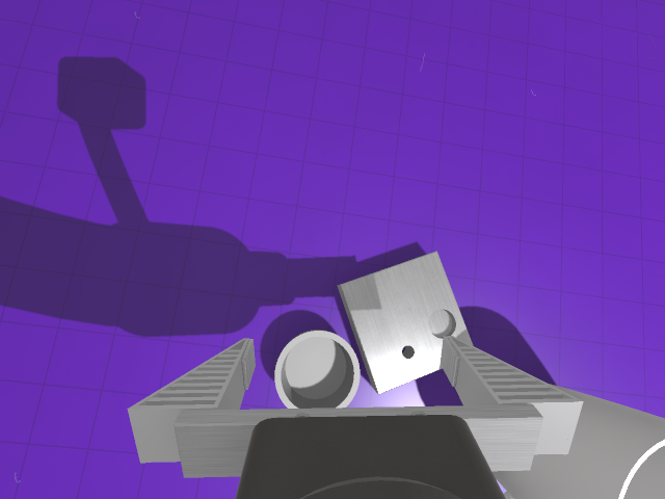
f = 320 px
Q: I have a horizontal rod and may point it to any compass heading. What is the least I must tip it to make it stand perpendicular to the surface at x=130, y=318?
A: approximately 90°
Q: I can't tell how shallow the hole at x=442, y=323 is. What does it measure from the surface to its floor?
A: approximately 0.5 centimetres
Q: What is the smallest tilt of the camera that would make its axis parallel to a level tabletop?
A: approximately 80°
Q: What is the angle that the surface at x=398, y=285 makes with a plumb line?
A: approximately 90°
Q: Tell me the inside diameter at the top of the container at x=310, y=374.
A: approximately 4.2 centimetres
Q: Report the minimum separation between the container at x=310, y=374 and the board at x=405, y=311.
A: approximately 0.6 centimetres
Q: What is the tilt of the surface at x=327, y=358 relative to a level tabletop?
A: approximately 0°
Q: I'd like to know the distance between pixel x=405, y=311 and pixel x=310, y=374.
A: approximately 7.2 centimetres
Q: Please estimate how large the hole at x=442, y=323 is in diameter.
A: approximately 1.8 centimetres
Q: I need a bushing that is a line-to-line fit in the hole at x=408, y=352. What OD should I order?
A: approximately 0.8 centimetres
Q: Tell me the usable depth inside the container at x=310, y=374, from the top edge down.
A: approximately 2.0 centimetres
